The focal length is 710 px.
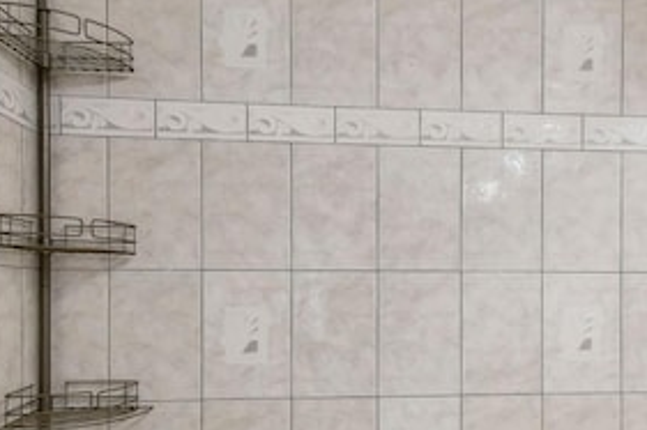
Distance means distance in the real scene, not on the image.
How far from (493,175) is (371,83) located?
37 centimetres

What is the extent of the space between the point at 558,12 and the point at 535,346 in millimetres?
839

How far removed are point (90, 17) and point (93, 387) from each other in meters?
0.86

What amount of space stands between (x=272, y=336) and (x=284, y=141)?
1.53ft

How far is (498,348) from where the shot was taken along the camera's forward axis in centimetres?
169

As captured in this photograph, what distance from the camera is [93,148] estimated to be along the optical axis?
179 cm

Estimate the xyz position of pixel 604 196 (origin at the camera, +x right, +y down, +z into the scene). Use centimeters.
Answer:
(71, -5, 172)

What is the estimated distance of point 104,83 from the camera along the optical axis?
71.0 inches

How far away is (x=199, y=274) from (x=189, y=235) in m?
0.09

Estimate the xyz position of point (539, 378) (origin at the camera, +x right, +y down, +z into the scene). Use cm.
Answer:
(54, 41, 168)

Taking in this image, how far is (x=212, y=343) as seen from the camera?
67.8 inches

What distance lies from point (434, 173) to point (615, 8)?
0.63 metres

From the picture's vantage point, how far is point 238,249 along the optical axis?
1.74 meters

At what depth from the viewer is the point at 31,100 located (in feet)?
5.80

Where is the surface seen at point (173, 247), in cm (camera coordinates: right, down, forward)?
(-34, 8, 175)

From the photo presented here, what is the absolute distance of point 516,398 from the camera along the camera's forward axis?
5.50 ft

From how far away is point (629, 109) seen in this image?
1742mm

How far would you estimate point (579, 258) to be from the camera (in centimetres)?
170
